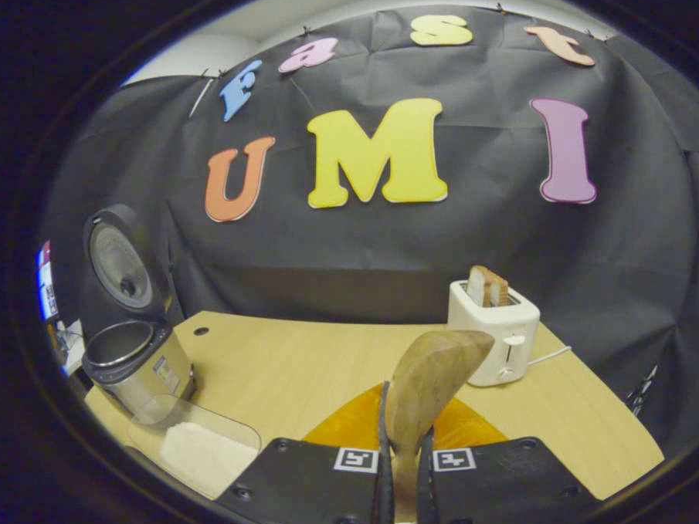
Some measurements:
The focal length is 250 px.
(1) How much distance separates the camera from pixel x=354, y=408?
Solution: The depth is 0.101 m.
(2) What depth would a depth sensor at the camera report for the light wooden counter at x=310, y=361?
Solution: Estimated at 0.535 m.
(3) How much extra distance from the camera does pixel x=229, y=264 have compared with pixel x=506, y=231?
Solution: By about 0.317 m.
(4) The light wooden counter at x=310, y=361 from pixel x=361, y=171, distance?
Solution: It's about 0.530 m.
